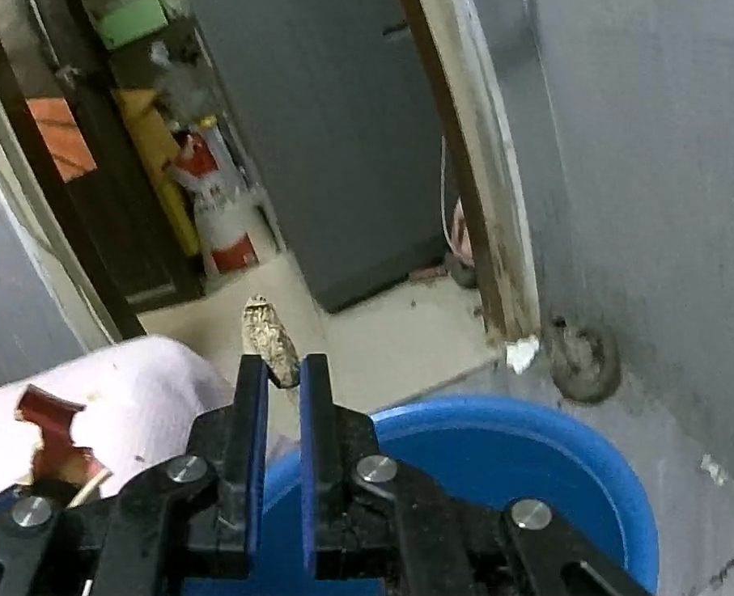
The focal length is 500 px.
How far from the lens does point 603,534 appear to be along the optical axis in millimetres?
244

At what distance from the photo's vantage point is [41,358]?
714 millimetres

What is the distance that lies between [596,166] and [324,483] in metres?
0.744

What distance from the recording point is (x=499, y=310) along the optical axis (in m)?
0.968

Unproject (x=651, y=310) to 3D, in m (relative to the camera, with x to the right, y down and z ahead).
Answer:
(0.447, 0.029, 0.684)

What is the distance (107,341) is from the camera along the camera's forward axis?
2.446 ft

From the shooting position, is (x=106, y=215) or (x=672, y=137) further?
(x=106, y=215)

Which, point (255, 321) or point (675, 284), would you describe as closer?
point (255, 321)

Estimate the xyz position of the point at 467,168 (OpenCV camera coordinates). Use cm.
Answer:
(17.9, -22.0, 83.4)

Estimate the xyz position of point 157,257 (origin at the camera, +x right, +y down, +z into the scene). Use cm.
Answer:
(-66.9, -12.4, 149.1)

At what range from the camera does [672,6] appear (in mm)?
389

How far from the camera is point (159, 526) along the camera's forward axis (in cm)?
6.1

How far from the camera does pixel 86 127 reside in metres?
1.239

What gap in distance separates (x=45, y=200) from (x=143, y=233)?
0.815 meters

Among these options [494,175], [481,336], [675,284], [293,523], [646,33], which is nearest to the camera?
[293,523]

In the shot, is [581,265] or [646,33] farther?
[581,265]

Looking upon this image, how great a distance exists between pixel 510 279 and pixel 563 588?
879mm

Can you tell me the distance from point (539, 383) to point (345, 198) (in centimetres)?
58.9

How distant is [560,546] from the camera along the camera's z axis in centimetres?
6.4

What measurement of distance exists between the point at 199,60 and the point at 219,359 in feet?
3.191

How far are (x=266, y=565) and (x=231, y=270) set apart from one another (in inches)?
56.07

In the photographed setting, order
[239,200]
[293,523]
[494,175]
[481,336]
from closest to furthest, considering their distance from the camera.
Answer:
1. [293,523]
2. [494,175]
3. [481,336]
4. [239,200]

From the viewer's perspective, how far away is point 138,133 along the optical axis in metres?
1.408
